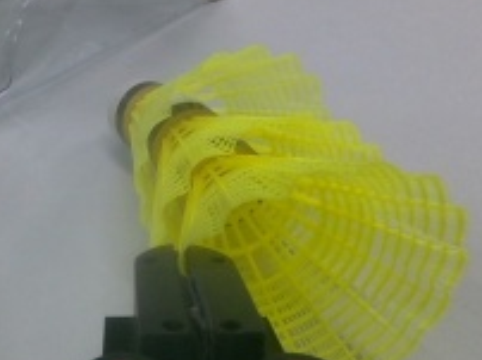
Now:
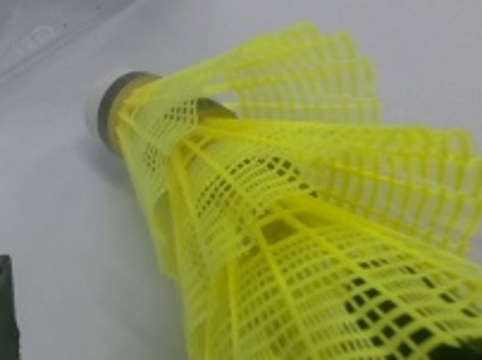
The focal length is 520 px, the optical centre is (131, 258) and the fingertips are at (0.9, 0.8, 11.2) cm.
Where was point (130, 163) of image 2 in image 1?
[134, 150]
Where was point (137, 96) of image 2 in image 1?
[145, 100]
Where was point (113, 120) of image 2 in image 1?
[127, 118]
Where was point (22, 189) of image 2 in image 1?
[54, 171]
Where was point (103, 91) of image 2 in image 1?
[121, 96]
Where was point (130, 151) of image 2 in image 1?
[134, 141]
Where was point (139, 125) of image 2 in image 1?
[141, 120]
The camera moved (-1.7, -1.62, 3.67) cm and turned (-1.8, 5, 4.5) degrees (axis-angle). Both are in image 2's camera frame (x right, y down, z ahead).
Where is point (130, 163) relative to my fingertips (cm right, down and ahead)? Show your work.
Same point in image 1: (134, 150)
Lens distortion: small
Without the rotation = (134, 150) rotated by (1.8, -5, -4.5) degrees = (79, 134)
Disparity in x = 79 - 130 = -51 px
Pixels from centre = 79 - 131 = -52 px
Depth = (focal length × move right - pixels from centre × move ahead) / disparity = (520 × (-1.7) - (-52) × 3.67) / (-51) = (-884 - (-190.84)) / (-51) = -693.16 / (-51) = 13.6 cm
Right of the camera = (x - centre x) × depth / focal length = (130 - 131) × 13.6 / 520 = 0.0 cm
Down from the camera = (y - centre y) × depth / focal length = (163 - 258) × 13.6 / 520 = -2.5 cm
Offset = (right, down, depth) - fingertips = (0.0, -2.5, 13.6) - (0.9, 0.8, 11.2) = (-0.9, -3.3, 2.4) cm
Is that point where the fingertips would close? no
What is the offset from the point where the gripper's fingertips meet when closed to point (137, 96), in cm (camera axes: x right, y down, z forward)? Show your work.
Same point in image 1: (145, 100)
Lens distortion: small
Without the rotation = (145, 100) rotated by (1.8, -5, -4.5) degrees = (86, 83)
Disparity in x = 86 - 137 = -51 px
Pixels from centre = 86 - 131 = -45 px
Depth = (focal length × move right - pixels from centre × move ahead) / disparity = (520 × (-1.7) - (-45) × 3.67) / (-51) = (-884 - (-165.15)) / (-51) = -718.85 / (-51) = 14.1 cm
Right of the camera = (x - centre x) × depth / focal length = (137 - 131) × 14.1 / 520 = 0.2 cm
Down from the camera = (y - centre y) × depth / focal length = (96 - 258) × 14.1 / 520 = -4.4 cm
Offset = (right, down, depth) - fingertips = (0.2, -4.4, 14.1) - (0.9, 0.8, 11.2) = (-0.7, -5.2, 2.9) cm
Is that point where the fingertips would close? no
